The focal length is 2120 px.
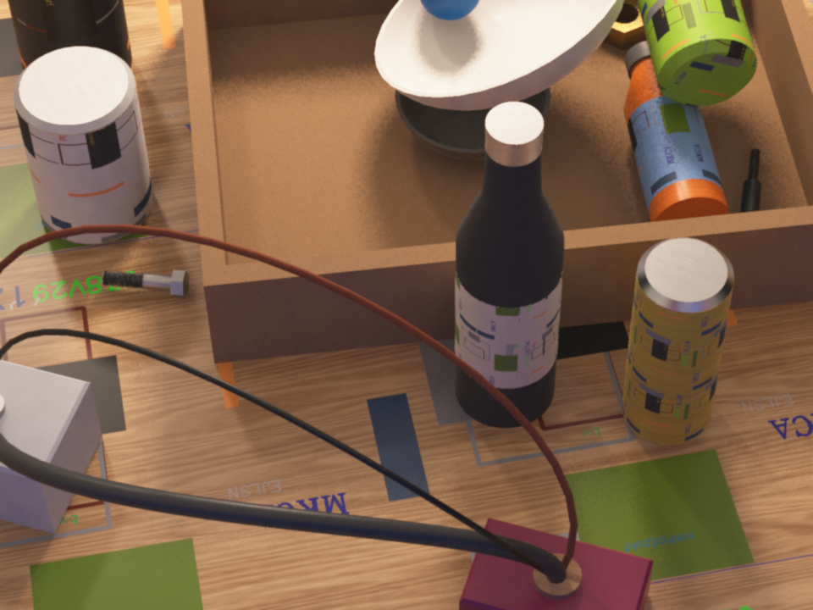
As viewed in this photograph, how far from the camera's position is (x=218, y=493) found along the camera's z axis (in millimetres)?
1230

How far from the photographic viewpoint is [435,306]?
1271 mm

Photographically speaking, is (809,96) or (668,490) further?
(809,96)

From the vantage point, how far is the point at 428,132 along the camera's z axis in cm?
139.2

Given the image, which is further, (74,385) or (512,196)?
(74,385)

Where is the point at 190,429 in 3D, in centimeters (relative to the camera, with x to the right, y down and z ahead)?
(-12.8, 7.4, 125.8)

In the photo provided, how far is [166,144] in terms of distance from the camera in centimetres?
140.2

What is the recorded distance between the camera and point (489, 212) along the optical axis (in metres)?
1.13

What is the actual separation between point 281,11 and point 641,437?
1.370 ft

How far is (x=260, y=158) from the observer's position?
1.39 meters

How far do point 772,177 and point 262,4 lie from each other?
0.37 m

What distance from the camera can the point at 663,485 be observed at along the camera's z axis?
1229mm

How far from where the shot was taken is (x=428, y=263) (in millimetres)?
1238

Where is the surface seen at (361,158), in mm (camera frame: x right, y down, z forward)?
(-30, -96, 1387)

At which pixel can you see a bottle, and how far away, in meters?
(509, 276), 1.146 meters

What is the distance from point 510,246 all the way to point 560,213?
0.23 m

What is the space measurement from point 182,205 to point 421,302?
19.5 centimetres

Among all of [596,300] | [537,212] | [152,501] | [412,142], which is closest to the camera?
[152,501]
